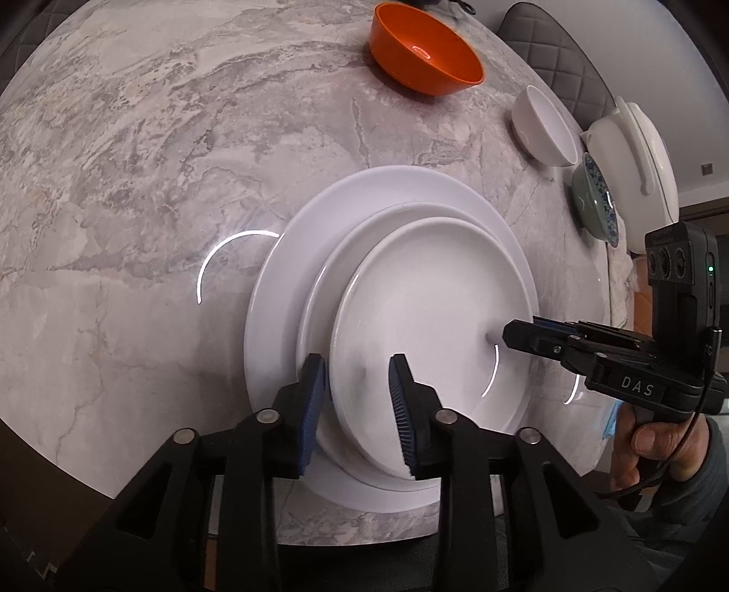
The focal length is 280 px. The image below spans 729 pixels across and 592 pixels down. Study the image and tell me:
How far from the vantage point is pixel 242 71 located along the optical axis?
144 mm

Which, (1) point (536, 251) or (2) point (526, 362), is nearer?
(2) point (526, 362)

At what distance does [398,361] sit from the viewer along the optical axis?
114mm

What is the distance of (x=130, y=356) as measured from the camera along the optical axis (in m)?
0.111

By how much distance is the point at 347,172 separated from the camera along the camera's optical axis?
17.0 cm

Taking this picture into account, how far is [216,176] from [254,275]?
6.3 cm

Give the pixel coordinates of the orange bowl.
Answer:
[423,50]

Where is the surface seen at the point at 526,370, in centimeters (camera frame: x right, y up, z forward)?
(12.6, -5.7, 17.5)

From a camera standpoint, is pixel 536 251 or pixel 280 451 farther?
pixel 536 251

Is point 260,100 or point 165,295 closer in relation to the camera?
point 165,295

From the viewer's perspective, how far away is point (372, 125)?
18.1cm

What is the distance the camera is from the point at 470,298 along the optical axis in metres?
0.177

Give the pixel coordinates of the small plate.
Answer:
(428, 319)

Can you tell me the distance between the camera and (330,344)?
12.4cm

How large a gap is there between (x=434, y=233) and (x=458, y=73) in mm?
192

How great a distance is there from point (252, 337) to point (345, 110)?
166 mm

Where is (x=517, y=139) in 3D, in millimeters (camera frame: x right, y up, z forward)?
(197, 187, 263)

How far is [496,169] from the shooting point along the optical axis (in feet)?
0.779

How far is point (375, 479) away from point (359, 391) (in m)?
0.053
